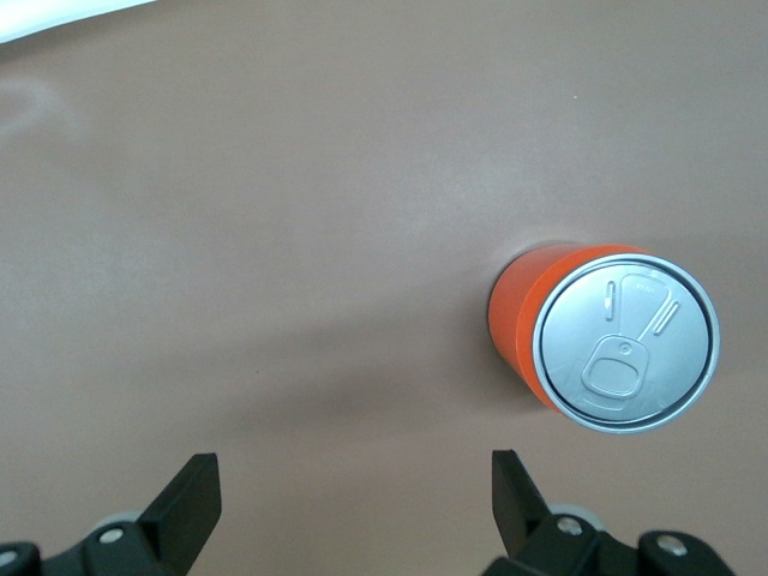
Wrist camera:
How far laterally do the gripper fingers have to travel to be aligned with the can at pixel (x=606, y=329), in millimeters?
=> right: 211
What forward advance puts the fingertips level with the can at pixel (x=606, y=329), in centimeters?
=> 25.2
